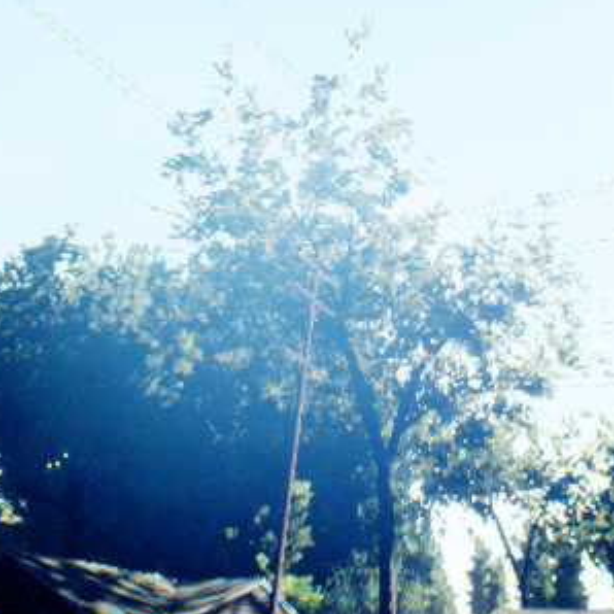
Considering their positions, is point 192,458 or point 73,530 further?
point 73,530

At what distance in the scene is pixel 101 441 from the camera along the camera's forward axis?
206 feet

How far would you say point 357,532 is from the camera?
218ft

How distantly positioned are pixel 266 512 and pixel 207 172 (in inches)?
1259

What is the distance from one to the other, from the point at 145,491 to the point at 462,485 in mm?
25965

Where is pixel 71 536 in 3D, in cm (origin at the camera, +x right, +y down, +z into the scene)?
(-1975, 1893, 6639)

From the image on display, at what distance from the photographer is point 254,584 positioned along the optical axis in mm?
36864

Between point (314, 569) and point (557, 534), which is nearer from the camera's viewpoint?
point (557, 534)

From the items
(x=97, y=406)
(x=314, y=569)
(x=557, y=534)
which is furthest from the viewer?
(x=314, y=569)

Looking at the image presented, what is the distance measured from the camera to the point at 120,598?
3229 cm

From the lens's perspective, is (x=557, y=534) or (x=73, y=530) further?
(x=73, y=530)

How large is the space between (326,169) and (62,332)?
38.4 m

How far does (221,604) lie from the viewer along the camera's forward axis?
35.6 metres

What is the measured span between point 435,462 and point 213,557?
2165 cm

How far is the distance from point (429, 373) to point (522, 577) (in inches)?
836

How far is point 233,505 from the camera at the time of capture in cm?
5773

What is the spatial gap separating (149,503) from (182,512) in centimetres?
513

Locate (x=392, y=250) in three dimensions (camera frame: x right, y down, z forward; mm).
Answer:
(4219, -2833, 31307)

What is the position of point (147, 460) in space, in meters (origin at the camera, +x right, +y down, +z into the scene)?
(-11.95, 11.28, 57.85)

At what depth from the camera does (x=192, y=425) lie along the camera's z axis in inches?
2119

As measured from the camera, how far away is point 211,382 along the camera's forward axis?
191 feet

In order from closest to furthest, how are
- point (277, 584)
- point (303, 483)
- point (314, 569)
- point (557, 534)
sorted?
point (277, 584) < point (557, 534) < point (303, 483) < point (314, 569)

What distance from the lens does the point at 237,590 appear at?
3579 cm
